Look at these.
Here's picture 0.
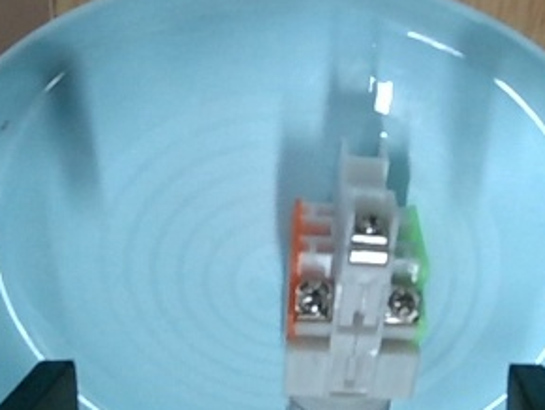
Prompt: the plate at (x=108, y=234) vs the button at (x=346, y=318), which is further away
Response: the plate

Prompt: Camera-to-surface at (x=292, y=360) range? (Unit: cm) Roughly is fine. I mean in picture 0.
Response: 16 centimetres

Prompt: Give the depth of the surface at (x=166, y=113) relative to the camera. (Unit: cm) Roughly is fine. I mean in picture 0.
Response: 17 centimetres

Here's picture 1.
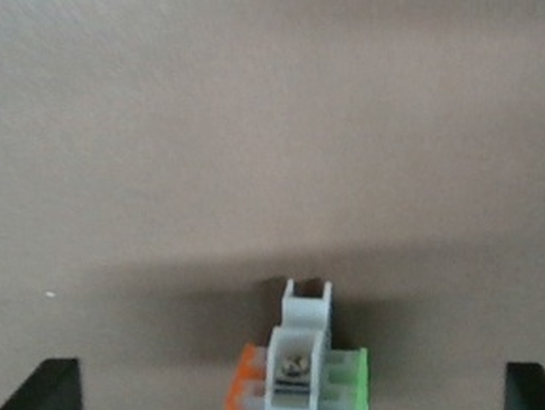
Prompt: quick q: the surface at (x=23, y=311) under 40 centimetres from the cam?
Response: yep

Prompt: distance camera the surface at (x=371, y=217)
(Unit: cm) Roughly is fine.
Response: 17 centimetres

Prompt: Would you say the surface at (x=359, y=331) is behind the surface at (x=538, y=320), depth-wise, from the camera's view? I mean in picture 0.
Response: nope

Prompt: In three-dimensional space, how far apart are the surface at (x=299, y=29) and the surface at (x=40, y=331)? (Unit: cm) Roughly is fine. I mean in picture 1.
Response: 10 centimetres

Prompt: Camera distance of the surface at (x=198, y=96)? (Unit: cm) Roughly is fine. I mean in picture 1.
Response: 17 centimetres

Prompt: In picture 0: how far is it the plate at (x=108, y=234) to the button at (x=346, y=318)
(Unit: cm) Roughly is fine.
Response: 7 centimetres

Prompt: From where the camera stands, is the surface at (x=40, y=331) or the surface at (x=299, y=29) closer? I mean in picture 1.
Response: the surface at (x=299, y=29)

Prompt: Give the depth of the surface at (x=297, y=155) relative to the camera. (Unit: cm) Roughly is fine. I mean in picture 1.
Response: 17 centimetres

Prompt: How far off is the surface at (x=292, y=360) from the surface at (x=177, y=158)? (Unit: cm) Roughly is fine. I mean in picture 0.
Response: 6 centimetres

